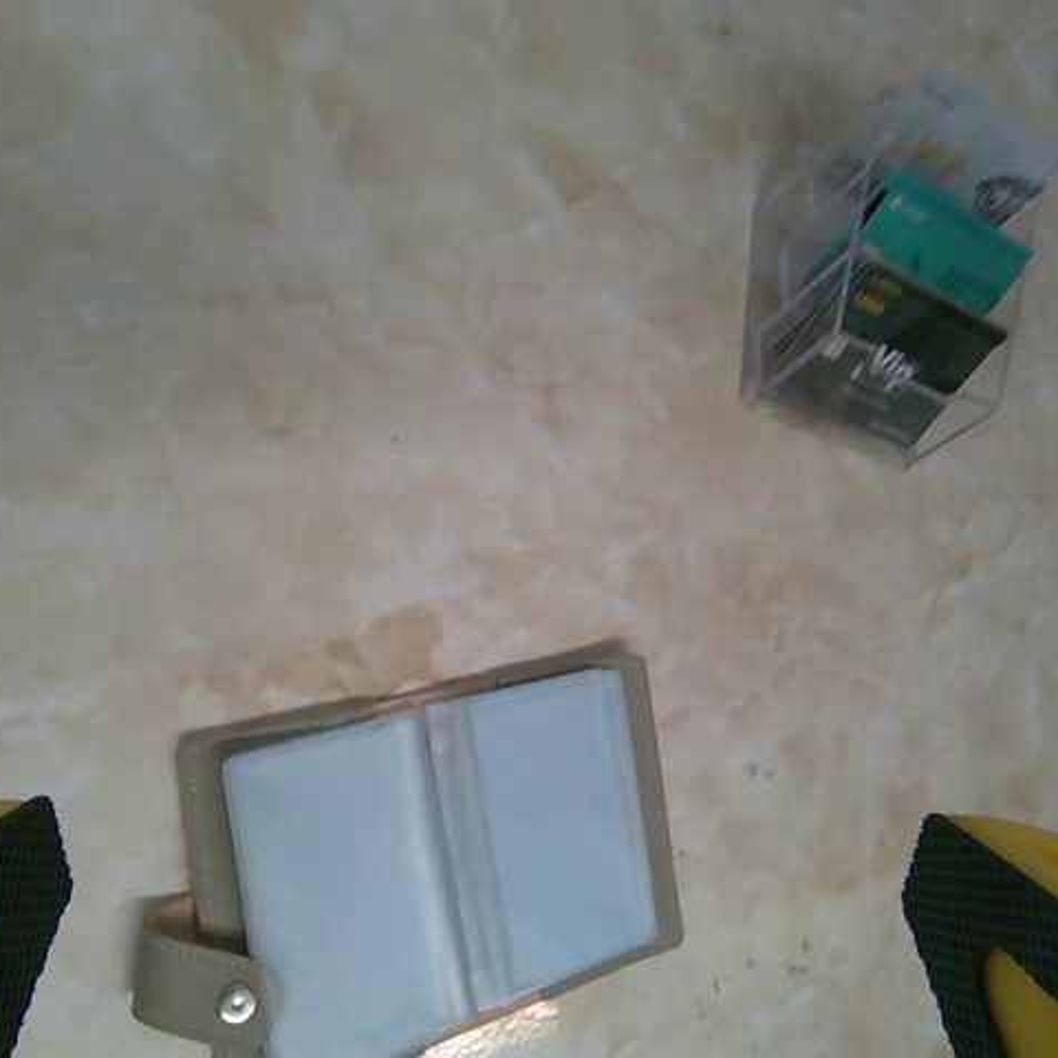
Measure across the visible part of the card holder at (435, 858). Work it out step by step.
Real span ≈ 17.0 cm
Edges: (146, 926), (665, 815)
Span in pixels = √((665 - 146)² + (926 - 815)²) = 531 px
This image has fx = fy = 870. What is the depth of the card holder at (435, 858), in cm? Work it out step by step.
Distance = focal length × real span / span in pixels = 870 × 17.0 / 531 = 27.9 cm
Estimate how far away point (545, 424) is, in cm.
31.2
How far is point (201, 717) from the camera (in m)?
0.24
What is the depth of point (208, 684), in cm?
24.5
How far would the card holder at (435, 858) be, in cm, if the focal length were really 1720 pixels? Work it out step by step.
Distance = focal length × real span / span in pixels = 1720 × 17.0 / 531 = 55.1 cm
